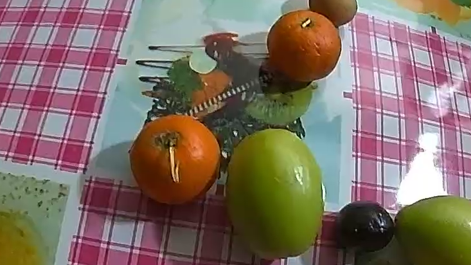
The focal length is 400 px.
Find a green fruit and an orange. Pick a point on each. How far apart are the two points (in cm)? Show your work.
Green fruit: at (274, 181), depth ≈ 14.0 cm
Orange: at (175, 155), depth ≈ 14.5 cm
Offset in the image plane ≈ 3.7 cm
Depth offset = 14.5 − 14.0 = 0.5 cm
Total distance = √(offset in the image plane² + depth offset²) = √(3.7² + 0.5²) = 3.7 cm
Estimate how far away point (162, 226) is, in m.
0.169
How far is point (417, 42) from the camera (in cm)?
20.8
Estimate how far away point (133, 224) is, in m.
0.169
